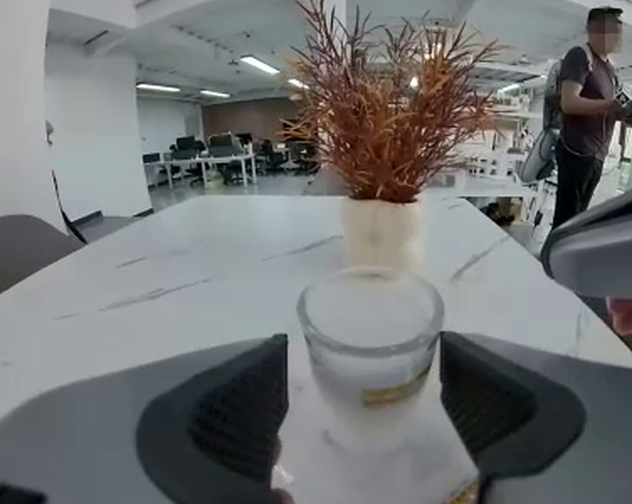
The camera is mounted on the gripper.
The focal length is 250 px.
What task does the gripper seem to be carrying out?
It seems to be picking up or placing a clear glass.
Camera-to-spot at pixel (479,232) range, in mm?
About 342 mm from the camera.
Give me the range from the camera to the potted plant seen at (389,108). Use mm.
It's roughly 174 mm from the lens.
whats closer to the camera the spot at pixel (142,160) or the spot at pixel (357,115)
It's the spot at pixel (357,115).
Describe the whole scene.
A gripper's two dark-padded jaws are on either side of a clear glass at a white, marble-patterned table, with a reddish-brown plant in a pale vase behind it. The setting is a bright, open office with desks and chairs in the background. A man in dark clothes stands on the right.
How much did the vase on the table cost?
Can't tell from the photo.
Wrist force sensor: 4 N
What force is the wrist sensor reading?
The wrist force sensor reads 4 N.
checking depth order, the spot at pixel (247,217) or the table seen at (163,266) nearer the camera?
The table seen at (163,266) is closest.
